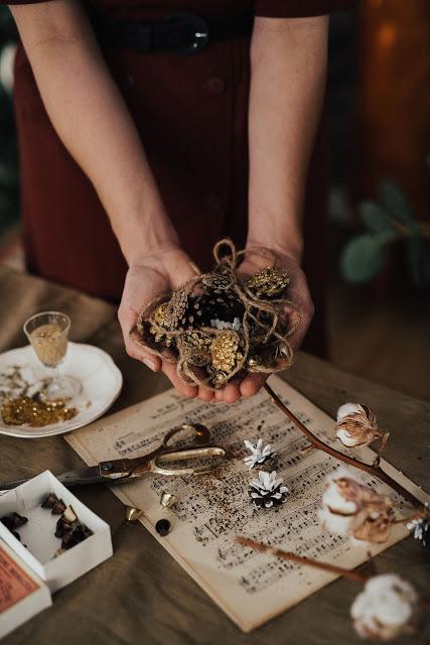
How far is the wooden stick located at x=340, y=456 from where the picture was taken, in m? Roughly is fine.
Its depth is about 0.97 m.

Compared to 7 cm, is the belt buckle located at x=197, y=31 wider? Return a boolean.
False

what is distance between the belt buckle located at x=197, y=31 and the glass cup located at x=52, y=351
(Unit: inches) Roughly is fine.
The distance is about 17 in.

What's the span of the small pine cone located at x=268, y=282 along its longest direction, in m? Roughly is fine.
Around 0.05 m, longest side.

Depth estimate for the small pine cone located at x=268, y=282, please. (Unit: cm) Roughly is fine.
The depth is 109 cm.

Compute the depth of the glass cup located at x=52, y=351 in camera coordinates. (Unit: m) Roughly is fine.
The depth is 1.14 m.

